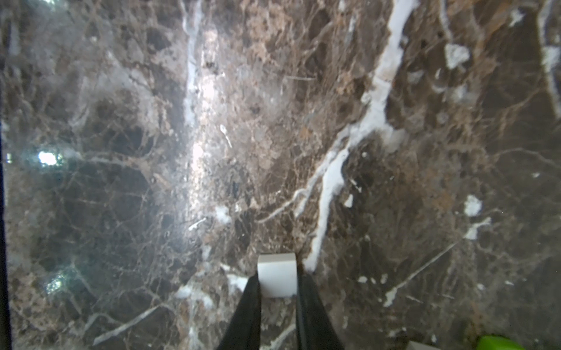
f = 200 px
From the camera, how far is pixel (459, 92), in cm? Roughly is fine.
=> 8 cm.
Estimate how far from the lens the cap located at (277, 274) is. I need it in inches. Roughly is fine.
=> 4 in.
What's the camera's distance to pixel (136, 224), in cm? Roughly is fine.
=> 9 cm.
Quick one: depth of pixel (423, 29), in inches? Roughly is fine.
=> 3 in.
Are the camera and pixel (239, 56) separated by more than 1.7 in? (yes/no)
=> Yes.
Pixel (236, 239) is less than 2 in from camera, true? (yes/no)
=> No.
